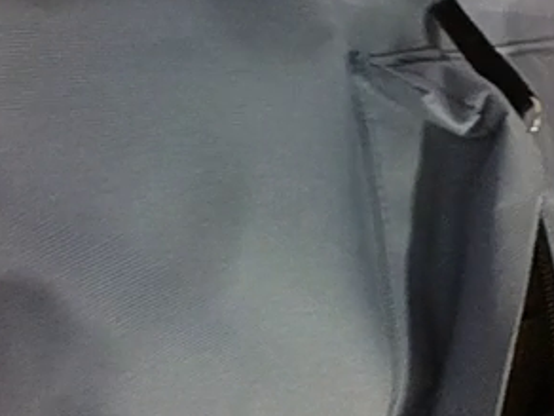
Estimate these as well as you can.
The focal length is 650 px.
Q: Say the depth of the spot at pixel (219, 132).
A: 14.7 centimetres.
Q: Camera-to-spot at pixel (287, 168) range?
A: 16.0 centimetres.
Q: what depth is the spot at pixel (253, 358) at
A: 16.7 centimetres.
